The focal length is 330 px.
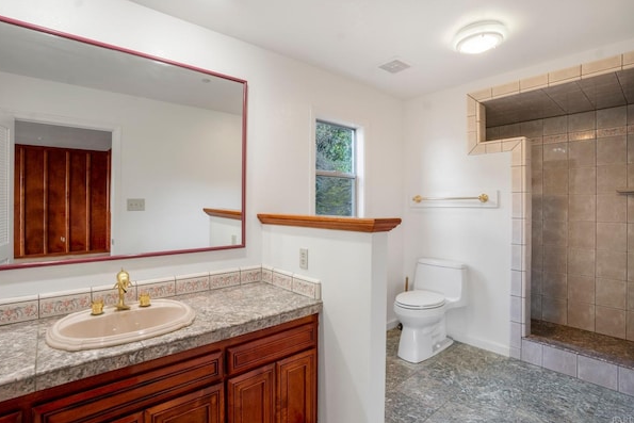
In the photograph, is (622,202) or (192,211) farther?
(622,202)

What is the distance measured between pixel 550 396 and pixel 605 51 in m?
2.42

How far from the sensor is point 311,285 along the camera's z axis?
186cm

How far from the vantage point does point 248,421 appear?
1.49 metres

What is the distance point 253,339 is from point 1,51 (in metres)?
1.73

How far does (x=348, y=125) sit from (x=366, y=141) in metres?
0.24

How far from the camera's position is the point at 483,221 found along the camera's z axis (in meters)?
2.96

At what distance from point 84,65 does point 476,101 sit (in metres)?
2.97

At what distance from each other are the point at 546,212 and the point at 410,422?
8.17 ft

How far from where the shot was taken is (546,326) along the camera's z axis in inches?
123

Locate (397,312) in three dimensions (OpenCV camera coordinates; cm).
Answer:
(67, 84, 273)

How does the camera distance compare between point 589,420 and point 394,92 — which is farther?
point 394,92

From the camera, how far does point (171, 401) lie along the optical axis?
126 cm

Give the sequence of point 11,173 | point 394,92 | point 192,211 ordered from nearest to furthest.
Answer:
point 11,173 < point 192,211 < point 394,92

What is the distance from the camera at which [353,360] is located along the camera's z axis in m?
1.69

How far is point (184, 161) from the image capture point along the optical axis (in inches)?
76.7

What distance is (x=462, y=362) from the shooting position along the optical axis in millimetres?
2696

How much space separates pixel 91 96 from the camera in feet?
5.37

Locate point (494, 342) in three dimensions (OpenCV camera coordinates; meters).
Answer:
(1.54, 1.14, 2.89)

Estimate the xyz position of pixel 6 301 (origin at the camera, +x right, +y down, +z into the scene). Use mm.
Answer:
(-1366, 394, 1399)

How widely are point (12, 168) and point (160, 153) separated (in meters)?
0.65

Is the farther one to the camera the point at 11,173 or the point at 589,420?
the point at 589,420

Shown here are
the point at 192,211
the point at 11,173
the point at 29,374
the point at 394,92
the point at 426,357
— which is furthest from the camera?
the point at 394,92
